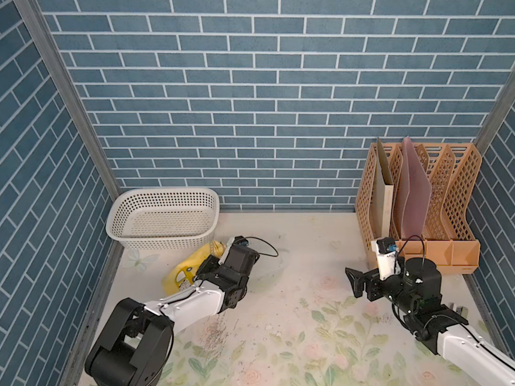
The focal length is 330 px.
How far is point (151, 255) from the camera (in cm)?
110.0
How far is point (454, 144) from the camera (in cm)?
105.3
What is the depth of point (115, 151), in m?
1.066
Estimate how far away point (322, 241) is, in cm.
114.7
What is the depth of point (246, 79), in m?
0.901
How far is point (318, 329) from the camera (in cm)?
94.1
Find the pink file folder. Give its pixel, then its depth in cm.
(413, 188), 93.7 cm
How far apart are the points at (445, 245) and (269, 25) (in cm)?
80.0
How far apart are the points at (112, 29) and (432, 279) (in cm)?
91.6
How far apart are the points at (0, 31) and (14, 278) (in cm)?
51.8
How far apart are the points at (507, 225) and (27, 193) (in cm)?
123.8
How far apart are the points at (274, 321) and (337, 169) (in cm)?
54.9
